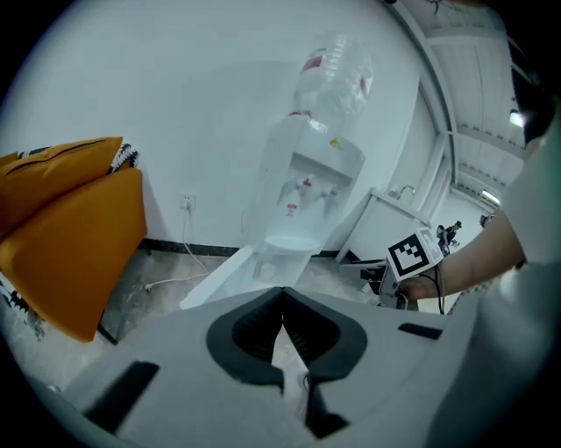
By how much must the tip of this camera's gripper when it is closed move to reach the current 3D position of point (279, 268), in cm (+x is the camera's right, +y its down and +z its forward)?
(-1.5, 19.4, 58.9)

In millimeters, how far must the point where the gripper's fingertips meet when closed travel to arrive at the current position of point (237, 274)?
334

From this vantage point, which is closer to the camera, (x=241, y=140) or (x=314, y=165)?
(x=314, y=165)

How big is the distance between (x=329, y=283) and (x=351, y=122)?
1.189 metres

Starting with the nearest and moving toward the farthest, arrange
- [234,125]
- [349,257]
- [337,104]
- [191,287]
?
[337,104] → [234,125] → [191,287] → [349,257]

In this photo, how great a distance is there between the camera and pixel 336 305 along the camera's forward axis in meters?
0.074

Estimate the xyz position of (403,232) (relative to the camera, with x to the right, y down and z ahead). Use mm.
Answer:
(937, 71, 792)

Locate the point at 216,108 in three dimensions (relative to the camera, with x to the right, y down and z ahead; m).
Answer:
(-0.291, -0.521, 0.450)

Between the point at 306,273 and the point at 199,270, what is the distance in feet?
2.545

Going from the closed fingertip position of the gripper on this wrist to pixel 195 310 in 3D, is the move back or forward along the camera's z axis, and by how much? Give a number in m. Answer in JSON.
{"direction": "back", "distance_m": 0.046}

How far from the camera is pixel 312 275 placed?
3.337 feet

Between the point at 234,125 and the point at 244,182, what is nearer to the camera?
the point at 234,125

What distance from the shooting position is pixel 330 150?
340mm

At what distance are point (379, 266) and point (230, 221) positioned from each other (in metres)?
0.744

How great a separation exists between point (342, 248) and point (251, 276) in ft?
3.356

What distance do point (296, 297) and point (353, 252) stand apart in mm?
1316

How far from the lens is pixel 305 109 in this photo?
35.2 cm

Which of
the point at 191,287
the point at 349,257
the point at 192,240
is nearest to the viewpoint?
the point at 191,287

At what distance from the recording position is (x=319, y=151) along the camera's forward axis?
13.17 inches

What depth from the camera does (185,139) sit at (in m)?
0.474

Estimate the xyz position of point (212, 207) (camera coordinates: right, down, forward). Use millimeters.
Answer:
(-377, -85, 685)

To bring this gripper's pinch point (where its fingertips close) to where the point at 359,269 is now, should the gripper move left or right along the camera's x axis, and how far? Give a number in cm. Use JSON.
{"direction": "right", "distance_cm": 15.7}

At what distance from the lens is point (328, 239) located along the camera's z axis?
116.0 centimetres

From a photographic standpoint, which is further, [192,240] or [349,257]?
[349,257]

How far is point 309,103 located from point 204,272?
0.975m

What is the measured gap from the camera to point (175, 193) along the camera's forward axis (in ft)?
1.897

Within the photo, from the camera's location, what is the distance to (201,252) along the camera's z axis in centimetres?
80.9
